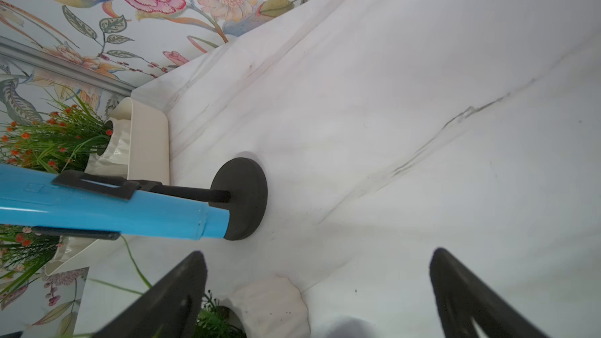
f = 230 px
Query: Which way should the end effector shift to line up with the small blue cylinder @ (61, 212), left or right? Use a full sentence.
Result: Measured against the claw, the small blue cylinder @ (61, 212) lies left.
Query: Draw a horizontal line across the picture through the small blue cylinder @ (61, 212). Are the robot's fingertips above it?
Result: No.
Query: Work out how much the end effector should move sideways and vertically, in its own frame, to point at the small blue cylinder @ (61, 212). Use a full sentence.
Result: The sideways and vertical offset from the gripper's axis to the small blue cylinder @ (61, 212) is 17.5 cm to the left and 2.3 cm down.
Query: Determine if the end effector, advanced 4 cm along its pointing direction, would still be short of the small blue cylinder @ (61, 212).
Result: yes
